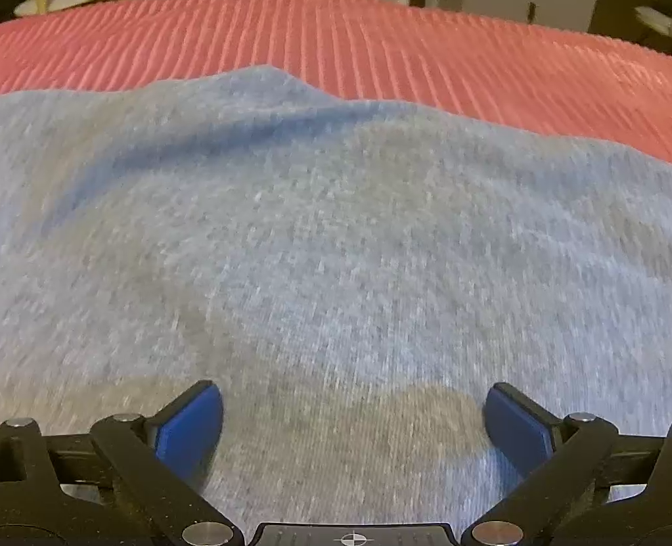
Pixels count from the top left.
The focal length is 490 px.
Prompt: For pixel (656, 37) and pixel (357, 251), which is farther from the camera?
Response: Pixel (656, 37)

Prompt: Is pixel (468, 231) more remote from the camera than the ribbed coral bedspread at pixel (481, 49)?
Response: No

